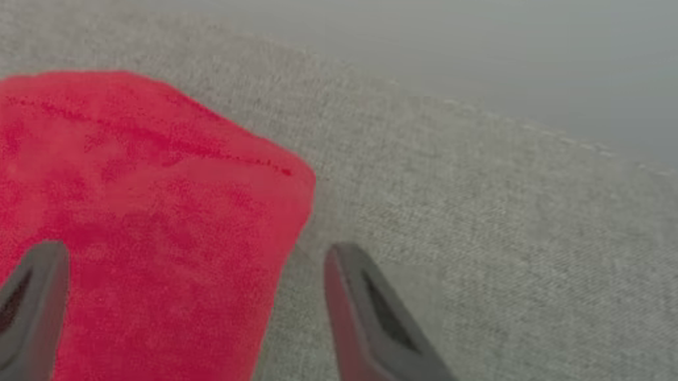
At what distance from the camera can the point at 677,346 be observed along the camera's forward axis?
0.210 meters

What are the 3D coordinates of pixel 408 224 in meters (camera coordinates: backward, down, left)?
(-0.201, 0.010, -0.019)

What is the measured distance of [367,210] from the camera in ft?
0.655

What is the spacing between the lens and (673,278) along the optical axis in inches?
8.42

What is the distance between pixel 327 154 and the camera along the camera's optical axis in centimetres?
19.9

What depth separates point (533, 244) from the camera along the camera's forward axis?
0.693 ft

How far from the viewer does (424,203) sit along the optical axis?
205mm

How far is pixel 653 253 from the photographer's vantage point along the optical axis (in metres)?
0.214

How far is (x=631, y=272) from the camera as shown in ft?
0.701

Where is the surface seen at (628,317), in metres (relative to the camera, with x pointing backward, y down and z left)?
(-0.210, 0.035, -0.079)

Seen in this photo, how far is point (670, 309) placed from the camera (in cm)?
21.2

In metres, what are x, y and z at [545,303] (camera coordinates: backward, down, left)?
(-0.206, 0.032, -0.056)
